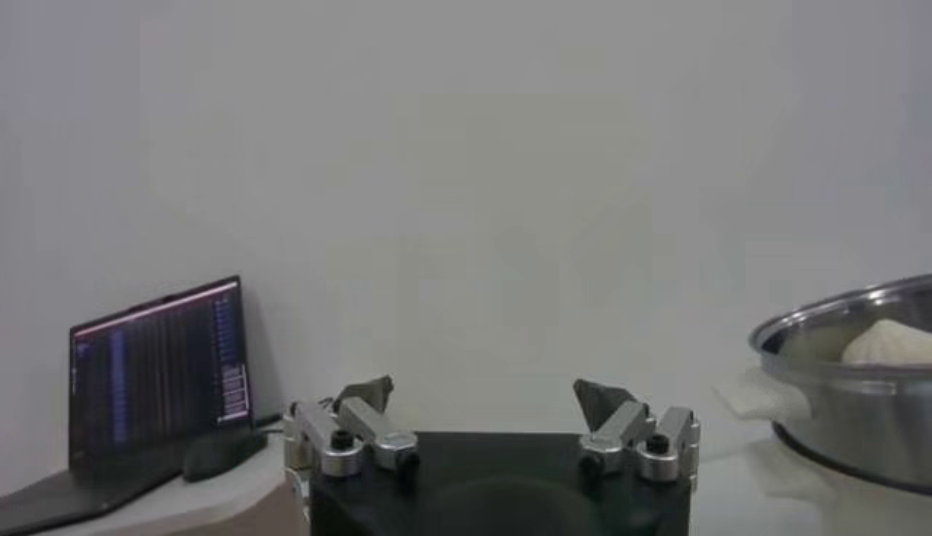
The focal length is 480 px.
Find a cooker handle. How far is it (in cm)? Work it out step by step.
Pixel: (762, 399)
Endpoints: (715, 392), (805, 396)
Size in pixels = sqrt((805 - 715)**2 + (396 - 392)**2) = 90 px
Physical size ~ 6.4 cm
Depth = focal length * physical size / size in pixels = 480 * 6.4 / 90 = 34.1 cm
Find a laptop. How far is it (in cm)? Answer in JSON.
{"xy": [160, 370], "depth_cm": 79.6}
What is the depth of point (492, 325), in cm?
72.3
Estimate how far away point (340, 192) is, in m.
0.77
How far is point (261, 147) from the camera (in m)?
0.79
